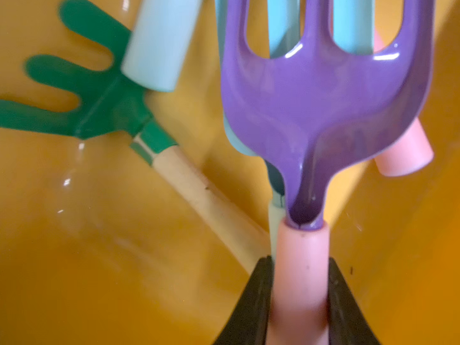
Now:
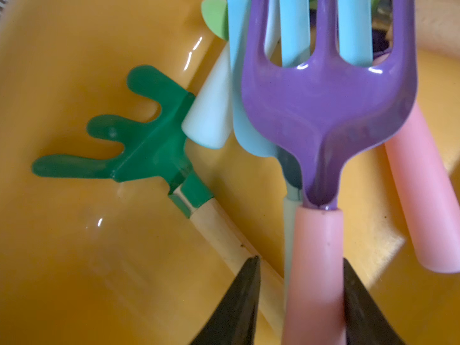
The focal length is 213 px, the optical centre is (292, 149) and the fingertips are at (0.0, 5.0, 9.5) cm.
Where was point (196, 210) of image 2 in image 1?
[157, 156]
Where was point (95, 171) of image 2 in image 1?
[55, 125]
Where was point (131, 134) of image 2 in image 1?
[83, 82]
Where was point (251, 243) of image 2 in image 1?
[215, 184]
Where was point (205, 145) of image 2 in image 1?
[156, 88]
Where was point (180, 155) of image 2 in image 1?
[140, 106]
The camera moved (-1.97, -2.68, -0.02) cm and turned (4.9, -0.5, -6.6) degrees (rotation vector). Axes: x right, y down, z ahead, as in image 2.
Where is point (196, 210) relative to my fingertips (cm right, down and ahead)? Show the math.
Match in image 1: (157, 156)
Lens distortion: small
Without the rotation = (157, 156) rotated by (-4.9, 0.5, 6.6) degrees = (158, 159)
Disparity in y = 159 − 210 = -51 px
Pixels from centre = 159 − 149 = 10 px
Depth = (focal length × move down − pixels from centre × move ahead) ÷ disparity = (213 × (-2.68) − 10 × (-0.02)) ÷ (-51) = (-570.84 − (-0.2)) ÷ (-51) = -570.64 ÷ (-51) = 11.2 cm
Right of the camera ≈ -5.1 cm
Down from the camera ≈ 3.0 cm
From the fingertips = (right, down, depth) − fingertips = (-5.1, 3.0, 11.2) − (0.0, 5.0, 9.5) = (-5.1, -2.0, 1.7) cm
Would closing now pinch that exact spot? no
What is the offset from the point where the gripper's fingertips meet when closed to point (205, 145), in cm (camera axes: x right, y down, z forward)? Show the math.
Match in image 1: (156, 88)
Lens distortion: small
Without the rotation = (156, 88) rotated by (-4.9, 0.5, 6.6) degrees = (168, 93)
Disparity in y = 93 − 145 = -52 px
Pixels from centre = 93 − 149 = -56 px
Depth = (focal length × move down − pixels from centre × move ahead) ÷ disparity = (213 × (-2.68) − (-56) × (-0.02)) ÷ (-52) = (-570.84 − 1.12) ÷ (-52) = -571.96 ÷ (-52) = 11.0 cm
Right of the camera = (x − centre x) × depth ÷ focal length = (205 − 292) × 11.0 ÷ 213 = -4.5 cm
Down from the camera = (y − centre y) × depth ÷ focal length = (145 − 149) × 11.0 ÷ 213 = -0.2 cm
From the fingertips = (right, down, depth) − fingertips = (-4.5, -0.2, 11.0) − (0.0, 5.0, 9.5) = (-4.5, -5.2, 1.5) cm
Would closing now pinch that exact spot? no
